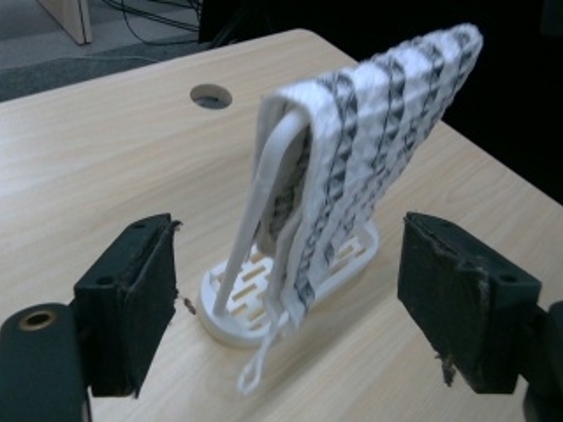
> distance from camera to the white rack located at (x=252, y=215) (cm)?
About 16 centimetres.
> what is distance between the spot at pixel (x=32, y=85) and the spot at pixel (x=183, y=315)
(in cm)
About 133 centimetres.
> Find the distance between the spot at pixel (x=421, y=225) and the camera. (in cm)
About 9 centimetres.
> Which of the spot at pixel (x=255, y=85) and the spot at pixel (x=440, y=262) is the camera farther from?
The spot at pixel (x=255, y=85).
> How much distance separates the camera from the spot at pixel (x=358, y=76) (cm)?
About 14 centimetres.
